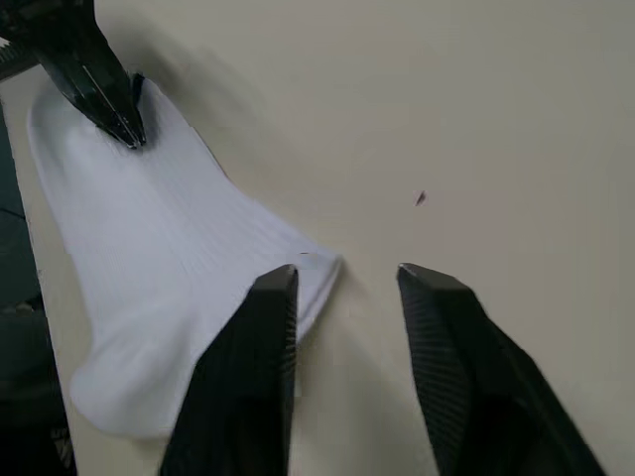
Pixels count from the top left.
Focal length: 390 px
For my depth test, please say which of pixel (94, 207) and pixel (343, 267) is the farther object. pixel (94, 207)
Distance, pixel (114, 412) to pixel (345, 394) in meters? 0.084
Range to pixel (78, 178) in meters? 0.213
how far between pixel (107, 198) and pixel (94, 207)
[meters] 0.008
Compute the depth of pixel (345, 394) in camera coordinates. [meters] 0.127
